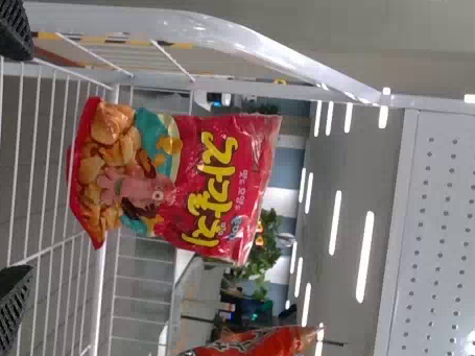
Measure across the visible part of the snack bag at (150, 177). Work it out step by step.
True size: about 20.8 cm
Edges: (73, 169), (265, 190)
Apparent size = sqrt((265 - 73)^2 + (190 - 169)^2) = 193 px
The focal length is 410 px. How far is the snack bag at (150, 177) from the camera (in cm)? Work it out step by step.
Depth = focal length * true size / apparent size = 410 * 20.8 / 193 = 44.2 cm
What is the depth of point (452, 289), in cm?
45.8
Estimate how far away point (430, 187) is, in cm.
45.5
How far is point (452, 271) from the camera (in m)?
0.457
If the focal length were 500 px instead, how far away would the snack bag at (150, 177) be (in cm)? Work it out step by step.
Depth = focal length * true size / apparent size = 500 * 20.8 / 193 = 53.9 cm
